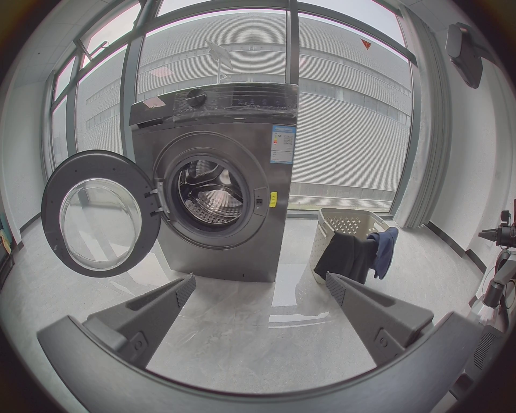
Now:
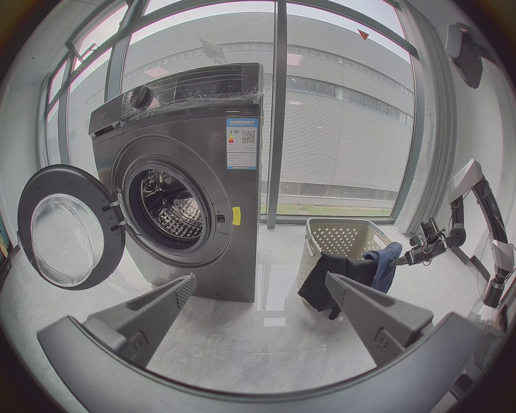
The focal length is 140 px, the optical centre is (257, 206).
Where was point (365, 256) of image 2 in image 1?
[368, 237]
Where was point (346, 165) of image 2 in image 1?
[348, 164]
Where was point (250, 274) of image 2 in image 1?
[276, 252]
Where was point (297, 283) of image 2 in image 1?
[310, 265]
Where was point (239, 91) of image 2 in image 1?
[284, 106]
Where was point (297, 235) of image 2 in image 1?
[305, 227]
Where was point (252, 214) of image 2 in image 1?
[285, 199]
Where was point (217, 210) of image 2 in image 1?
[257, 195]
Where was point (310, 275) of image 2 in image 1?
[325, 253]
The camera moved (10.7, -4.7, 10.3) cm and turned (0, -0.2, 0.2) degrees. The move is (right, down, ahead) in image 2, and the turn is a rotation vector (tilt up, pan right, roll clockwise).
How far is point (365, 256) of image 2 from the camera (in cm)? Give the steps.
Same point in image 1: (368, 237)
Lens distortion: too large to triangulate
Depth ~ 43.8 cm
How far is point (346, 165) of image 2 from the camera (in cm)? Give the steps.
Same point in image 1: (348, 164)
Lens distortion: too large to triangulate
Depth ~ 105.6 cm
